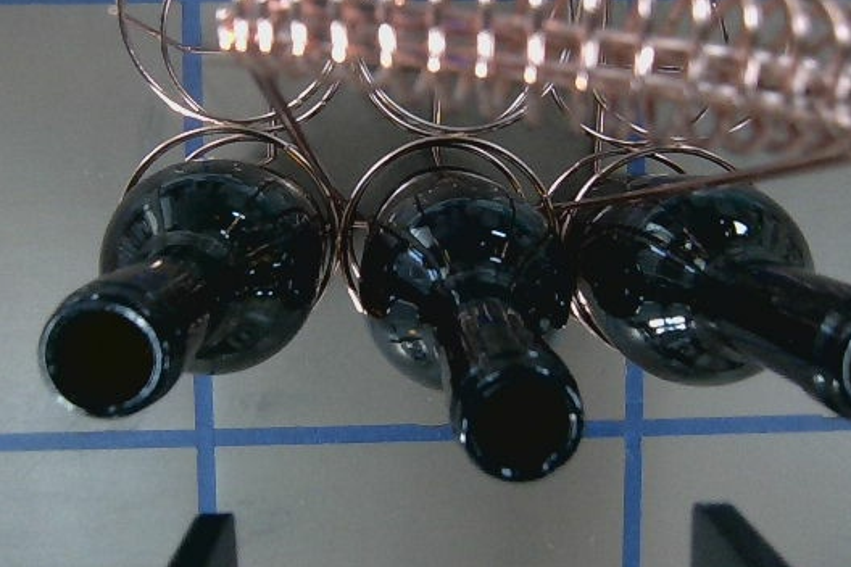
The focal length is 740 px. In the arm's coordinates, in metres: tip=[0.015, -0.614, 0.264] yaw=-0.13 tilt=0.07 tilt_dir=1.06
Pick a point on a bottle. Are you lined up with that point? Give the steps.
Bottle: pixel (215, 245)
Spot straight below the gripper: (415, 343)
Error right in the image ≈ -0.061 m
Error up in the image ≈ 0.060 m
Image right, in the arm's axes = (cos(yaw), sin(yaw)) = (cos(-0.13), sin(-0.13)) = (0.992, -0.130)
Image up, in the arm's axes = (-sin(yaw), cos(yaw)) = (0.130, 0.992)
Move = error right × image right + error up × image up = -0.061 × (0.992, -0.130) + 0.060 × (0.130, 0.992) = (-0.053, 0.067) m
Target = tip + move = (0.015, -0.614) + (-0.053, 0.067) = (-0.038, -0.547) m
Distance to move = √((-0.053)² + 0.067²) = 0.085 m
Lined up (within 0.02 m)? 0.085 ≥ 0.02, so no
